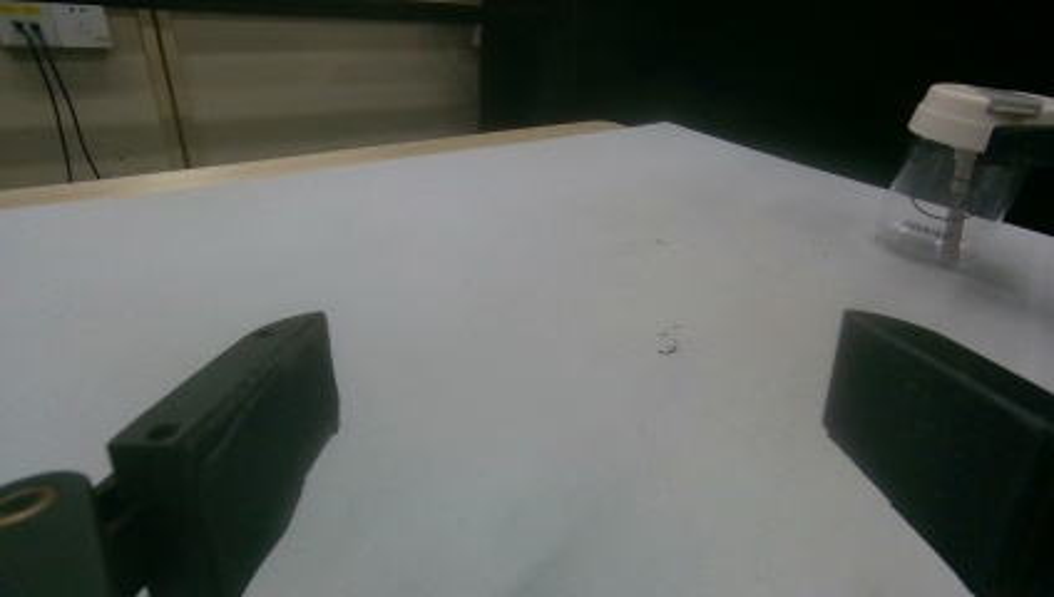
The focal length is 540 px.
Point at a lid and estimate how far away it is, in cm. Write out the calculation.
Pixel: (960, 110)
Endpoints: (977, 151), (985, 89)
Size in pixels = sqrt((985 - 977)**2 + (151 - 89)**2) = 63 px
Actual size ~ 3.9 cm
Depth = focal length * actual size / size in pixels = 540 * 3.9 / 63 = 33.4 cm
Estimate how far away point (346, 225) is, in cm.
34.8
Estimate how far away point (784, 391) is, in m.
0.247
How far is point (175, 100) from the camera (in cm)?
124.2
